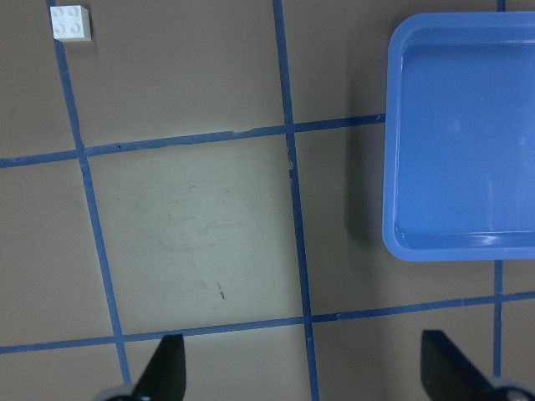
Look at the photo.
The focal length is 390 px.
(1) Would shoving the small white studded plastic brick seen at 69,18 leftward bring it closer to the middle of the picture?
Solution: No
(2) Gust hitting the small white studded plastic brick seen at 69,18 on its centre-facing side: would it move right or left in the photo?
Solution: Left
